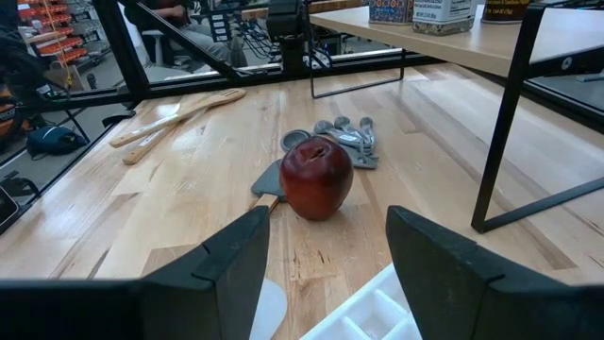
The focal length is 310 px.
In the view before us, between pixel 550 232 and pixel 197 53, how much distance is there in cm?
68.0

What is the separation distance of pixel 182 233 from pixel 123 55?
545 millimetres

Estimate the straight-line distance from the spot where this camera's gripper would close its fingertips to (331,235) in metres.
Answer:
0.18

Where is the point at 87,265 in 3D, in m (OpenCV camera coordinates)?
(-0.196, 0.086, 0.276)

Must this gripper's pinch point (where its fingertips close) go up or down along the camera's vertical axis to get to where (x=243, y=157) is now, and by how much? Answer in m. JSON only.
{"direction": "up", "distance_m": 0.038}

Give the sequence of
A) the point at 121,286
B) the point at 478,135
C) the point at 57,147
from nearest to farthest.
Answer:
1. the point at 121,286
2. the point at 478,135
3. the point at 57,147

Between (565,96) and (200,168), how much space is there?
52.7 cm

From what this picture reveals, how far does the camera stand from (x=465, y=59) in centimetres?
24.5

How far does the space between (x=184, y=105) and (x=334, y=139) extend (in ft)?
1.23

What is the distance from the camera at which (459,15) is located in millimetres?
293

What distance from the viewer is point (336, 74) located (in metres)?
0.71

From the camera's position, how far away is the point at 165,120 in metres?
0.53

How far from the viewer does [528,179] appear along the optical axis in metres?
0.32

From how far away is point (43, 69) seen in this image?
2.347ft

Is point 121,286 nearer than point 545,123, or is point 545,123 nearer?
point 121,286

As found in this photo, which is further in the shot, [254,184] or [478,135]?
[478,135]

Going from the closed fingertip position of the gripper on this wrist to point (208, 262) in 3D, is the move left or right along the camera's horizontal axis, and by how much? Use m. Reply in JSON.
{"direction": "left", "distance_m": 0.030}

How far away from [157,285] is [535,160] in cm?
42.2

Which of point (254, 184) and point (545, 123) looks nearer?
point (254, 184)

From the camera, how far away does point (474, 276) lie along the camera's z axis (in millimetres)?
61

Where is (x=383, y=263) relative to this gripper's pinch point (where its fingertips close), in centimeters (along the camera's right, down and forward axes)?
(5.6, 5.7, 13.9)

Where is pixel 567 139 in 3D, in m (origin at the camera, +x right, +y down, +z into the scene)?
(0.330, -0.040, 0.376)

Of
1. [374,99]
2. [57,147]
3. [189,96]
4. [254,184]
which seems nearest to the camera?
[254,184]

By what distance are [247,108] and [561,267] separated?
0.51 m

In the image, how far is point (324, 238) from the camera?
279 mm

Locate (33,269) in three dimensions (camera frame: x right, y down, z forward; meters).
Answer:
(-0.246, 0.090, 0.278)

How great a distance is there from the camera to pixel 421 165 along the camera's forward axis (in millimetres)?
362
